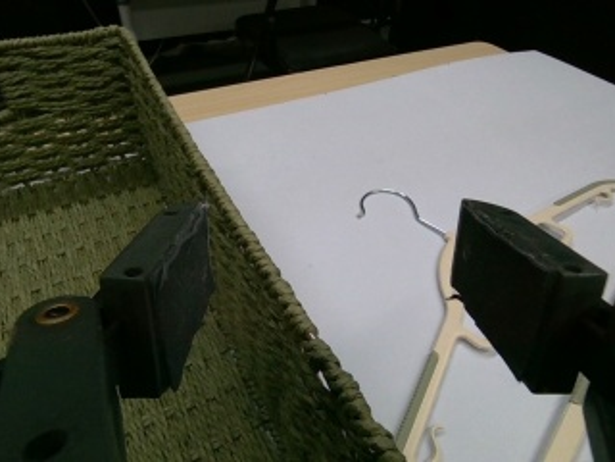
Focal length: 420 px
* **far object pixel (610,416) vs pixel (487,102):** Pixel (487,102).
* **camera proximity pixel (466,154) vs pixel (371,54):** Pixel (466,154).
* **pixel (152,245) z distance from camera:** 8 cm.
